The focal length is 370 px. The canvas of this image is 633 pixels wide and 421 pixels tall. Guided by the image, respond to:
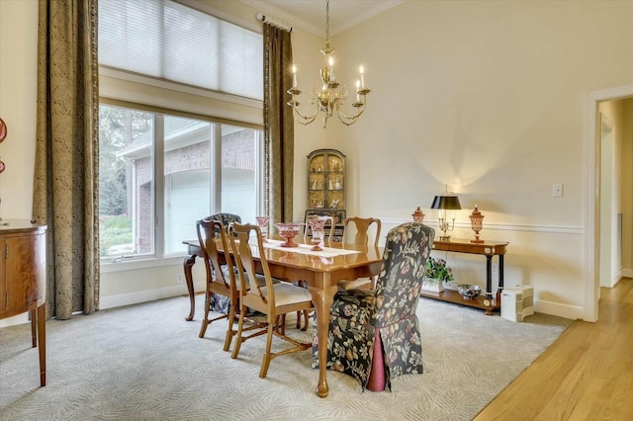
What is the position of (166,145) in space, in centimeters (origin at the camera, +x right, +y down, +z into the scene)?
(-180, -78, 439)

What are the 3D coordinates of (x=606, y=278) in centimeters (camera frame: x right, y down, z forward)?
(387, 90, 487)

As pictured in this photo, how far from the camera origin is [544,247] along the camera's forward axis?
3.78 meters

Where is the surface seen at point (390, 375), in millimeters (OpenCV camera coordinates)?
(449, 1003, 2229)

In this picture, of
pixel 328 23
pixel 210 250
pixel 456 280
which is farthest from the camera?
pixel 328 23

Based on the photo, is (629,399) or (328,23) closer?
(629,399)

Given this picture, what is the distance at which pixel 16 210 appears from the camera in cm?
328

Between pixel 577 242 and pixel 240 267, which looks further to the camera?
pixel 577 242

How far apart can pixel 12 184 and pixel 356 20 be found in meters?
4.76

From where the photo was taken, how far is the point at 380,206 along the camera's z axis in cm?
526

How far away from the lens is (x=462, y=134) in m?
4.39

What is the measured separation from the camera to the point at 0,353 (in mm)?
2691

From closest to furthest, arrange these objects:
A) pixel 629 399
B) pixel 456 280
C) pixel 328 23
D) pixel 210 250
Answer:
pixel 629 399, pixel 210 250, pixel 456 280, pixel 328 23

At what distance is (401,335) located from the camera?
7.64 ft

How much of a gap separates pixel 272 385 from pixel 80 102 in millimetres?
3228

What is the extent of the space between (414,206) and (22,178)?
4278 mm

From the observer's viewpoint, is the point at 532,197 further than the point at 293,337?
Yes

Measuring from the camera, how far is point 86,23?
358 cm

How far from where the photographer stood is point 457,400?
6.84ft

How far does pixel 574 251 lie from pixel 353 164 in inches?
119

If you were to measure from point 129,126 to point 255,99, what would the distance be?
67.2 inches

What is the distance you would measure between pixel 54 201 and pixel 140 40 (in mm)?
1991

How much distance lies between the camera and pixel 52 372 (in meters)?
2.39
